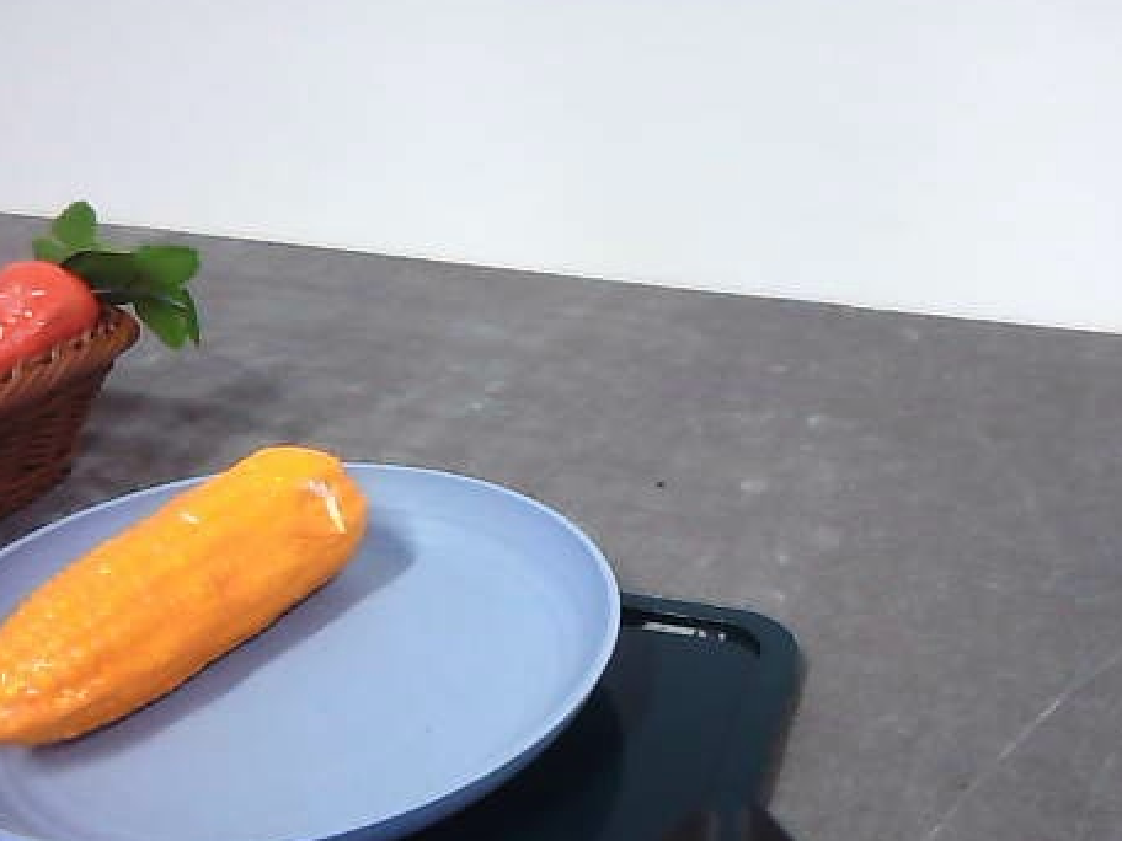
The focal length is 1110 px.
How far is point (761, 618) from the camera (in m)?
0.385
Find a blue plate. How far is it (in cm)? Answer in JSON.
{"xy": [434, 699], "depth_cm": 33.7}
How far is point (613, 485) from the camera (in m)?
0.487
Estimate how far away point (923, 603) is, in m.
0.412
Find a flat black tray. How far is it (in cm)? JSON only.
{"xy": [655, 773], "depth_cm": 32.0}
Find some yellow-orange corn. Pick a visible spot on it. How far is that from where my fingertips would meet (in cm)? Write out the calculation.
Where the fingertips would meet: at (729, 838), depth ≈ 12.3 cm
Yellow-orange corn: at (168, 593), depth ≈ 31.3 cm
Ahead = object depth - fingertip depth = 31.3 - 12.3 = 19.0 cm
Right of the fingertips ≈ -15.6 cm
Down from the fingertips ≈ -2.4 cm
Distance = √(ahead² + right² + down²) = √(19.0² + (-15.6)² + (-2.4)²) = 24.7 cm
